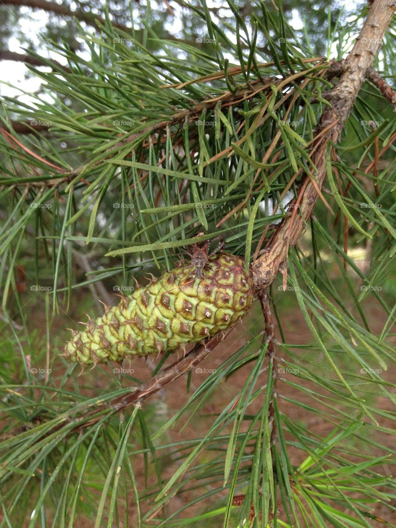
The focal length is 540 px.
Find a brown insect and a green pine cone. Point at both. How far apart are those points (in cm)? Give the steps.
Brown insect: pixel (202, 253), depth ~ 21.8 cm
Green pine cone: pixel (167, 313), depth ~ 21.5 cm
Gap in the image plane ~ 2.8 cm
Depth gap = 21.8 - 21.5 = 0.3 cm
Distance = sqrt(gap in the image plane**2 + depth gap**2) = sqrt(2.8**2 + 0.3**2) = 2.8 cm
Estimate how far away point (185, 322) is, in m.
0.21
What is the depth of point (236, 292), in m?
0.21
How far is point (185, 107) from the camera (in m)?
0.25
